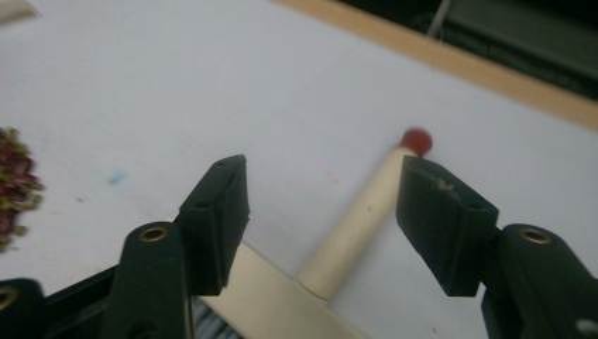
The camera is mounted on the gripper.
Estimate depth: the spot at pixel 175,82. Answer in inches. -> 10.1 inches
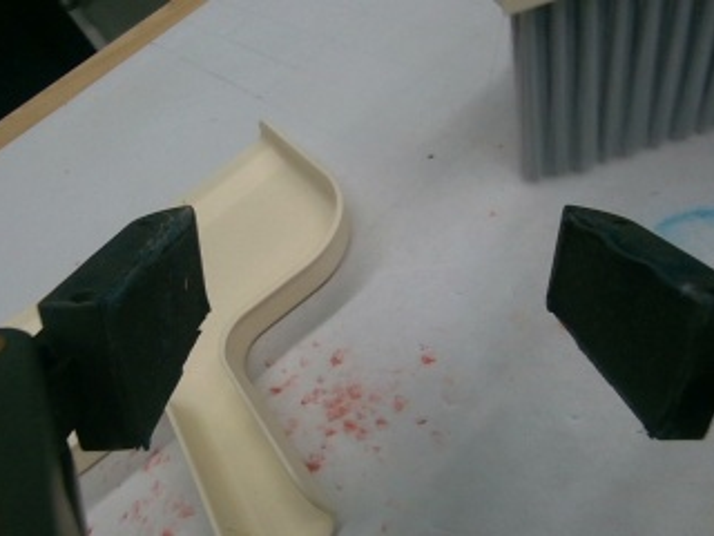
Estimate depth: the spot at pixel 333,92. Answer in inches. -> 10.5 inches
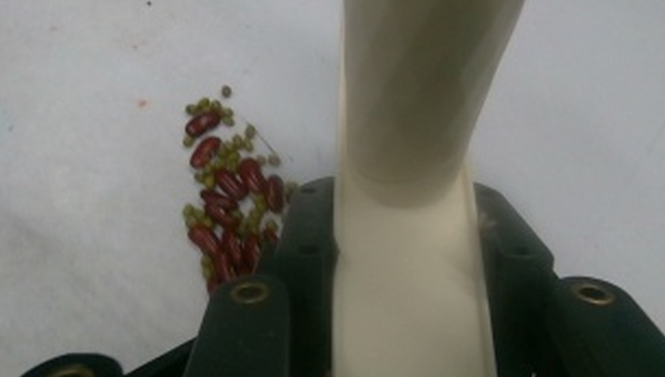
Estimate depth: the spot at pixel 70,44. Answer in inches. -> 8.7 inches
